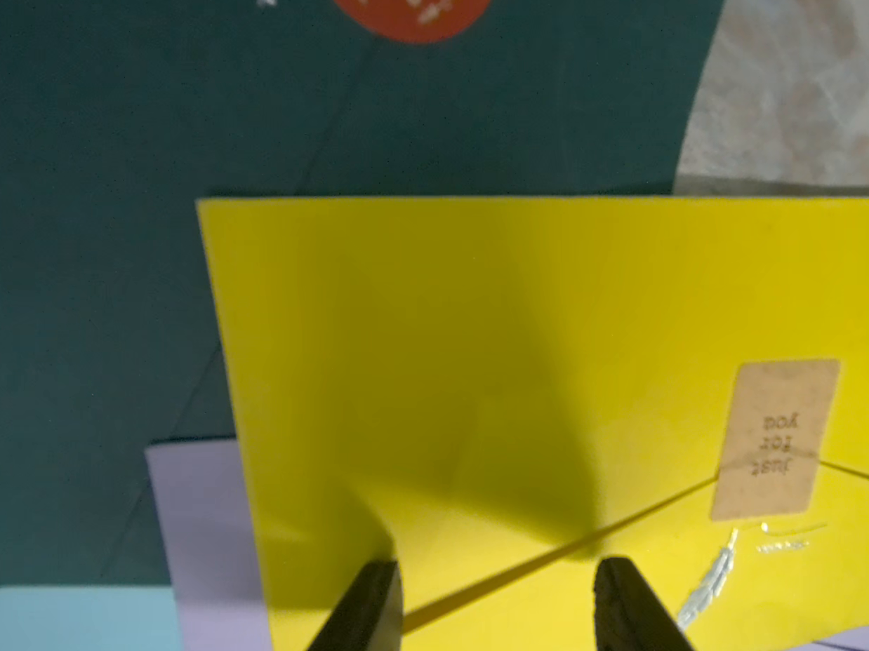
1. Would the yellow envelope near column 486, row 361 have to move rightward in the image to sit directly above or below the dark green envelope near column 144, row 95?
No
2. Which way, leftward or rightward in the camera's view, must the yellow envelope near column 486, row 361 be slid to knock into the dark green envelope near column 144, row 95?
Leftward
